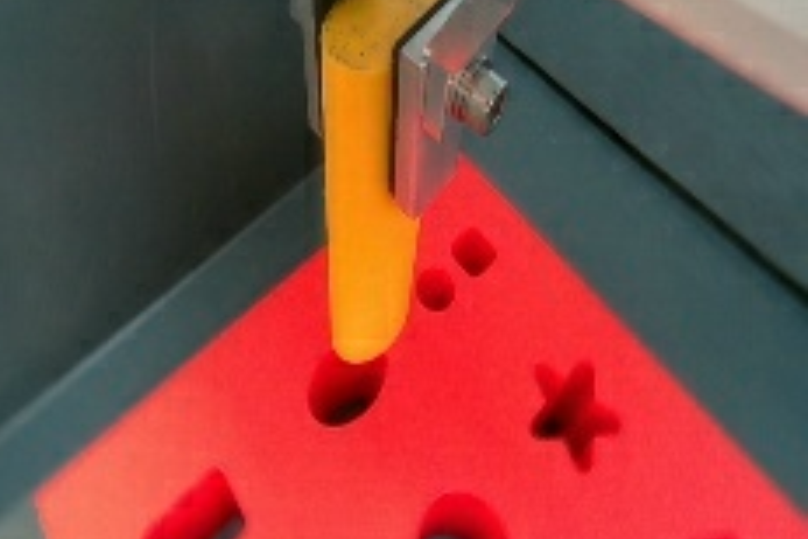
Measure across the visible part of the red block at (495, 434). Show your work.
Actual span ≈ 25.0 cm
Edges: (110, 434), (722, 434)
Span in pixels = 722 - 110 = 612 px
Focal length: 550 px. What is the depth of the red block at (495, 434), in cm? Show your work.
Depth = focal length * actual span / span in pixels = 550 * 25.0 / 612 = 22.5 cm
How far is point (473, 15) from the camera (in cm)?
11.0
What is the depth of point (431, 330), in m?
0.24
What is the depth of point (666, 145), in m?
0.34
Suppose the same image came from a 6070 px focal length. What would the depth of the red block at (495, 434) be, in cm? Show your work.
Depth = focal length * actual span / span in pixels = 6070 * 25.0 / 612 = 248.0 cm
